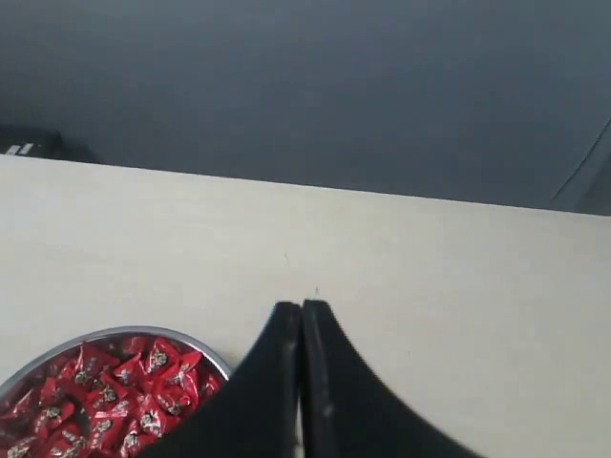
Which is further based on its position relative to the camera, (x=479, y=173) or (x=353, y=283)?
(x=479, y=173)

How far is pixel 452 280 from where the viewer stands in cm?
56.0

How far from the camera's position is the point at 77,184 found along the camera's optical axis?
0.657m

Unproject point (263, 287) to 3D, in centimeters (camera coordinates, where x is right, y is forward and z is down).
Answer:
(-4.6, 54.0, 9.0)

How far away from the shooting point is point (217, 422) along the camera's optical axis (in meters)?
0.067

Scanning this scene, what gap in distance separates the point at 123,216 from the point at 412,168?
60.4cm

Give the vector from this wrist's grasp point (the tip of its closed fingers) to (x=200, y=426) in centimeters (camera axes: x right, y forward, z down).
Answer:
(-1.4, -5.4, -0.2)

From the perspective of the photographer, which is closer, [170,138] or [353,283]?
[353,283]

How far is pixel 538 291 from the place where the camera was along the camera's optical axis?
554 mm

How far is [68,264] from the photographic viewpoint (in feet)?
1.817

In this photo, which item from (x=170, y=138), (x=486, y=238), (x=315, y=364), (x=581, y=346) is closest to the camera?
(x=315, y=364)

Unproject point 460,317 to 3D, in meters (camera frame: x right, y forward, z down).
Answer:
(0.173, 0.523, 0.119)

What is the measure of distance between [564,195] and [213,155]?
76.0cm

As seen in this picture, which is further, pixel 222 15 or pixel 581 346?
pixel 222 15

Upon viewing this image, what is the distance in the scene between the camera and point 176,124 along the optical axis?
0.954 meters

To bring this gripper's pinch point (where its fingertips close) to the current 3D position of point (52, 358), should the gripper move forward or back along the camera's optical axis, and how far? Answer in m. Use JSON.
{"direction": "forward", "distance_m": 0.308}

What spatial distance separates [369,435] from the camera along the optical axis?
2.50 inches

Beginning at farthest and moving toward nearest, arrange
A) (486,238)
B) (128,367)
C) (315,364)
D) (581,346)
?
1. (486,238)
2. (581,346)
3. (128,367)
4. (315,364)

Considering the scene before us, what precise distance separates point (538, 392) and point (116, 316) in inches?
17.14

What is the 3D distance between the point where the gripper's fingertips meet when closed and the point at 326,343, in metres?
0.029

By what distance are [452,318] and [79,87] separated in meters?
0.806

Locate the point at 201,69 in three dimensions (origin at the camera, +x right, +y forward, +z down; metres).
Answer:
(-0.187, 0.863, -0.256)

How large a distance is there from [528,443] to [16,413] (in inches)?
17.69

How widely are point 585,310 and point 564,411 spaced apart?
137 millimetres

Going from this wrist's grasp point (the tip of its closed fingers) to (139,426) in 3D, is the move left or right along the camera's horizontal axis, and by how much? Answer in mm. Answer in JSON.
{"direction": "left", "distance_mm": 140}

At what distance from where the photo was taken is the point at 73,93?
0.937 metres

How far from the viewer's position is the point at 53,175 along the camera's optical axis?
670 mm
